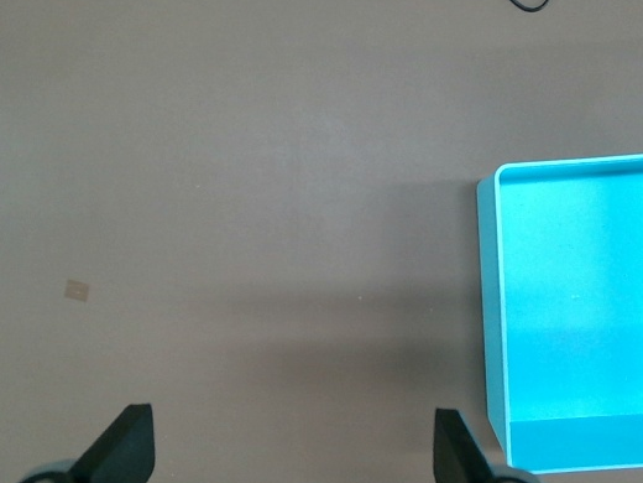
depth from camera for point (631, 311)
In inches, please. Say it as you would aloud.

twenty-two inches

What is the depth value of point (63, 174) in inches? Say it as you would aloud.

twenty-three inches

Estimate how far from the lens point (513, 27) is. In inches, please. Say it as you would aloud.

twenty-two inches

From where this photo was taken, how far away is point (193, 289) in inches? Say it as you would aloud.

twenty-three inches

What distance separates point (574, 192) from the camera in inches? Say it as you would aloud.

twenty-two inches

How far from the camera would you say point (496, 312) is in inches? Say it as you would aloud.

twenty inches

